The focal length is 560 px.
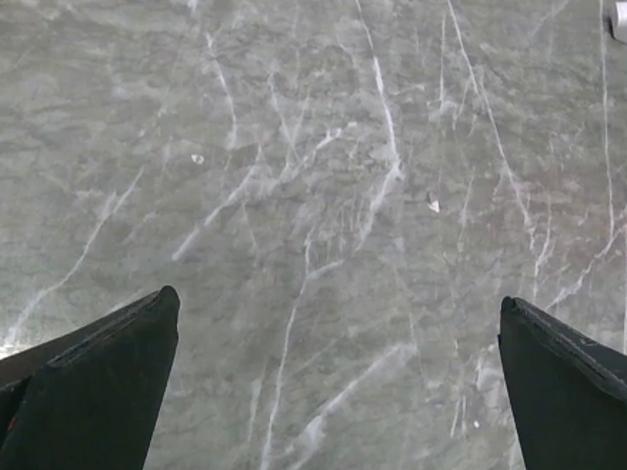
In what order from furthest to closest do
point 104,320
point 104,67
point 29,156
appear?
point 104,67 → point 29,156 → point 104,320

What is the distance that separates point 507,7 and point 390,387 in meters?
0.39

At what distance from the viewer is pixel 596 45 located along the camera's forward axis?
570 millimetres

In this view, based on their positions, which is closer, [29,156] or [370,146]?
[29,156]

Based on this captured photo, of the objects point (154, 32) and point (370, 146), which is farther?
point (370, 146)

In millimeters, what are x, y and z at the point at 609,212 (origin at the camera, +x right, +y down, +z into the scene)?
(275, -21, 498)

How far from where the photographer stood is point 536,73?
0.51m

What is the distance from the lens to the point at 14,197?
0.31 meters

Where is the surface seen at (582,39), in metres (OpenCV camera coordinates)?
(0.281, -0.205, 0.562)

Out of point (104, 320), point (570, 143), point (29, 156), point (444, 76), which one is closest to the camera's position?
point (104, 320)

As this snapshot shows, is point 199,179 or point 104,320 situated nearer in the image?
point 104,320

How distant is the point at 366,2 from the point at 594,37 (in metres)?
0.28

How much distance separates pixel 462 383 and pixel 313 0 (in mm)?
304

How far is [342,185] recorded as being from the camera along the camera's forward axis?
0.39m

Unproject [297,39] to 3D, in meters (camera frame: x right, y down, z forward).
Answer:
(-0.011, -0.143, 0.411)

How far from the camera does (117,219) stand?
323mm

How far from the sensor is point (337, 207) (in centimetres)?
38.3

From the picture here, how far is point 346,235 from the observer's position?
379 mm

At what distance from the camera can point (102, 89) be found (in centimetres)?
34.2

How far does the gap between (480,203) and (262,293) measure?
19.7cm

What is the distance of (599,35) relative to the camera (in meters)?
0.58

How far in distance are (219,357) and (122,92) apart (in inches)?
6.67

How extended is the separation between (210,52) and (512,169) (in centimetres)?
25.9
